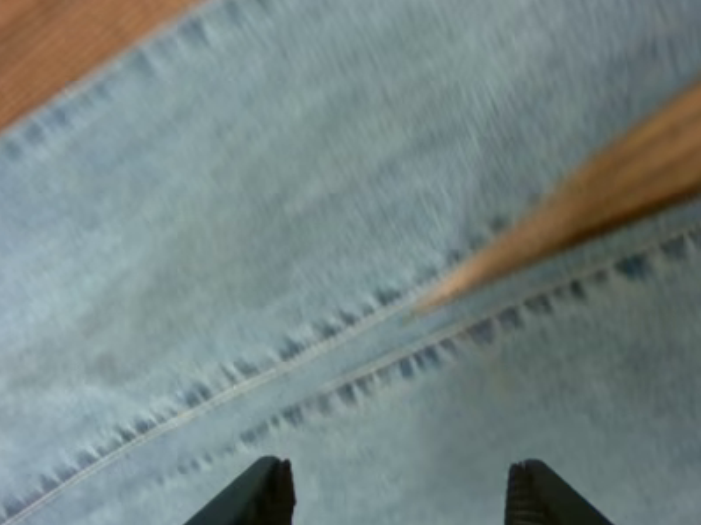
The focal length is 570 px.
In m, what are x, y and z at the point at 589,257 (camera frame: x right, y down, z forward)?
(0.084, -0.002, 0.195)

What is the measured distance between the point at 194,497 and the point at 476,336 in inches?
6.22

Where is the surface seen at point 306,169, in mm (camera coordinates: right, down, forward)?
(-16, -35, 218)

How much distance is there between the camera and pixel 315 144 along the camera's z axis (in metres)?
0.215

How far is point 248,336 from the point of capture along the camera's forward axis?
24.2 cm

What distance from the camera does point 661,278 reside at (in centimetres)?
18.9

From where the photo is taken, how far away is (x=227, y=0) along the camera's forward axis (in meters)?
0.213

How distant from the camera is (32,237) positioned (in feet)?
0.863

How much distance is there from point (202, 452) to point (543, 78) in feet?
0.696

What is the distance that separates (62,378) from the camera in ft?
0.908

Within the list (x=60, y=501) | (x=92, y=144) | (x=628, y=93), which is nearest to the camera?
(x=628, y=93)

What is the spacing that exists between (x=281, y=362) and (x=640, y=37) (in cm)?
17.8

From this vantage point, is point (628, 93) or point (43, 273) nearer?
point (628, 93)

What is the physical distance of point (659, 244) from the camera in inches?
7.35

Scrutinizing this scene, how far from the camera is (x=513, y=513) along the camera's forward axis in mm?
91

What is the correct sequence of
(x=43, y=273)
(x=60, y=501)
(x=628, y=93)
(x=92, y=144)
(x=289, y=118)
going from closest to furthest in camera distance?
(x=628, y=93) → (x=289, y=118) → (x=92, y=144) → (x=43, y=273) → (x=60, y=501)

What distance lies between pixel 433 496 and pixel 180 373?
0.122 metres

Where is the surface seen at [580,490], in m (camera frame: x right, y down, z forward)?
(0.091, 0.090, 0.214)

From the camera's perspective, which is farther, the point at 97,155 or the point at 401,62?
the point at 97,155

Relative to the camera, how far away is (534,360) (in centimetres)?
20.8

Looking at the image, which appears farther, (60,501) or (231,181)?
(60,501)

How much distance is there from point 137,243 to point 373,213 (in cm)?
10.4

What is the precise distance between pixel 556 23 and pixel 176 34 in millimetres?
137
